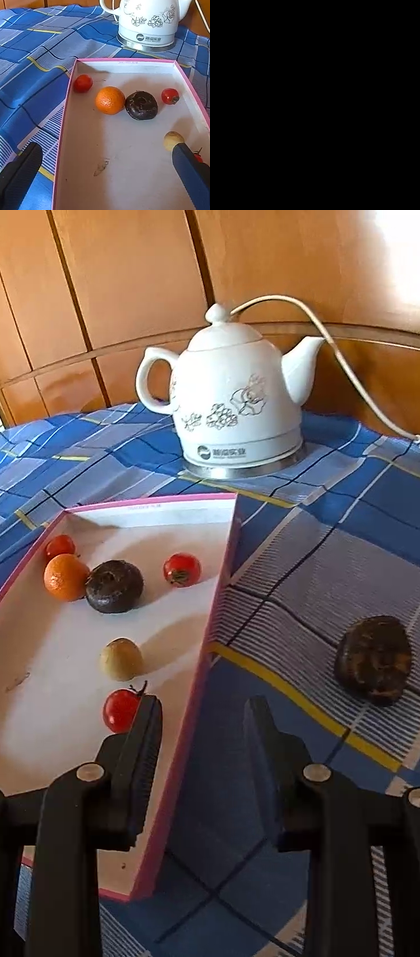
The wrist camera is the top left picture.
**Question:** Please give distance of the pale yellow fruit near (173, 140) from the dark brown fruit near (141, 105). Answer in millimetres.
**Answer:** Roughly 65mm.

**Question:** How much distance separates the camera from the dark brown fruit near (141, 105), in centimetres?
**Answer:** 22.8cm or so.

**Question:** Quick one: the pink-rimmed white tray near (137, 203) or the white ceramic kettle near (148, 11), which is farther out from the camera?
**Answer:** The white ceramic kettle, it's more distant.

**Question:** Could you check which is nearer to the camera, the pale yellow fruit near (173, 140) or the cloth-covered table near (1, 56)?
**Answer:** The pale yellow fruit is closest.

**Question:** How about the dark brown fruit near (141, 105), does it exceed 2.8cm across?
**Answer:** yes

